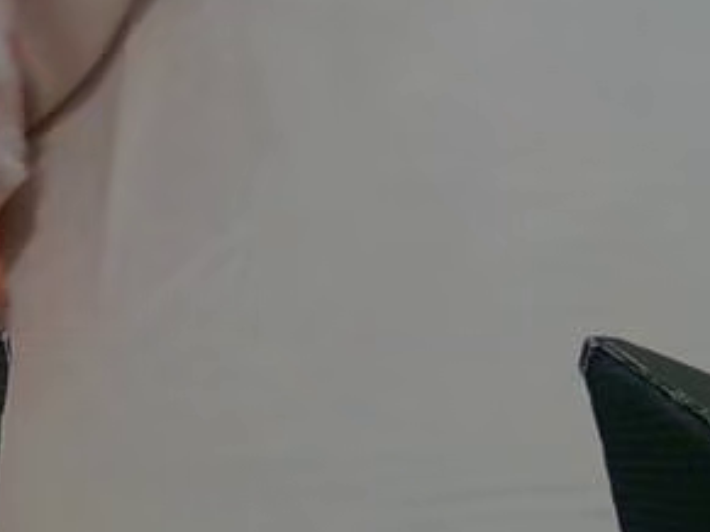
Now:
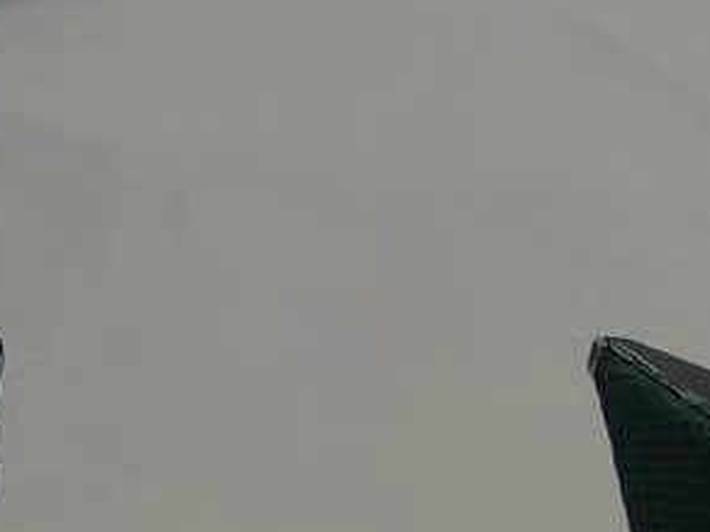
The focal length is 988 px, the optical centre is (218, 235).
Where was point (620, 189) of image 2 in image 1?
out of view
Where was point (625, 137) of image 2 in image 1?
out of view
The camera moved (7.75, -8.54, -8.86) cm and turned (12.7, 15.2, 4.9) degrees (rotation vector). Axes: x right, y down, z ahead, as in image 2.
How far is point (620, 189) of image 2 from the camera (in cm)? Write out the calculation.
Same point in image 1: out of view, so can't triangulate
Depth ≈ 49.0 cm
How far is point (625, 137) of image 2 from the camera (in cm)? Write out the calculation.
Same point in image 1: out of view, so can't triangulate
Depth ≈ 52.6 cm
